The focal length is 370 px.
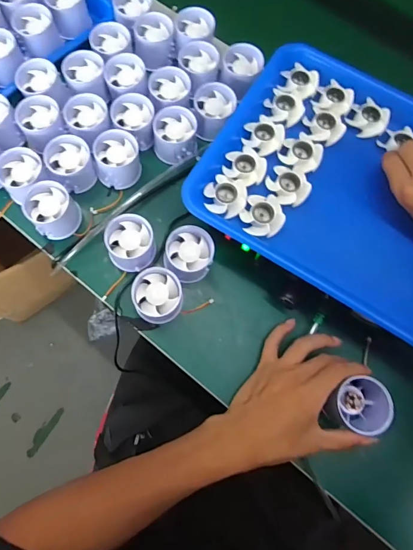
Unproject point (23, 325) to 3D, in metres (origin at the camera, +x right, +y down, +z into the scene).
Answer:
(-0.546, 0.146, 1.082)

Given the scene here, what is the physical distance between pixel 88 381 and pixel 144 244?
0.836 metres

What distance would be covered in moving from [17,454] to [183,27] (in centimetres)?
112.4

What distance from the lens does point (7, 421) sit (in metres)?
1.056

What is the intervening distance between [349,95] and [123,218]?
0.960 feet

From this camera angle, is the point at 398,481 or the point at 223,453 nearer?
the point at 223,453

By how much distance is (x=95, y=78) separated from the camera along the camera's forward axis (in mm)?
436

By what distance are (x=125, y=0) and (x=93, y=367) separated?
0.952 meters

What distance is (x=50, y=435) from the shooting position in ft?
3.516

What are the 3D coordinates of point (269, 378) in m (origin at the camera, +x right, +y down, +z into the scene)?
(0.062, 0.102, 0.396)

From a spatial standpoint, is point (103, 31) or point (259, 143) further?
point (103, 31)

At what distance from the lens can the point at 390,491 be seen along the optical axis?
429 mm

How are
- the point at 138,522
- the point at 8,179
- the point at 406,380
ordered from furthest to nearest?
the point at 406,380 → the point at 8,179 → the point at 138,522

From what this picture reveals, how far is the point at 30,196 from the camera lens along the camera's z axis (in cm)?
39.8

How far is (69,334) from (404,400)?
0.916 m

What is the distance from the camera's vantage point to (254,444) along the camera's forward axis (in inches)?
14.83

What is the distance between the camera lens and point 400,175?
35.5 centimetres

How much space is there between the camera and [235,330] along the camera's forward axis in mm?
436

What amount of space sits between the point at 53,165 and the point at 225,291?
25.1cm

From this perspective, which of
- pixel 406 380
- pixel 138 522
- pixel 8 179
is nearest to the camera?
pixel 138 522

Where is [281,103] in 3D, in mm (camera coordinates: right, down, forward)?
(85, -197, 409)

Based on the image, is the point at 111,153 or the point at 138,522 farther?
the point at 111,153

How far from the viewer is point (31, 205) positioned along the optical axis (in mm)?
402
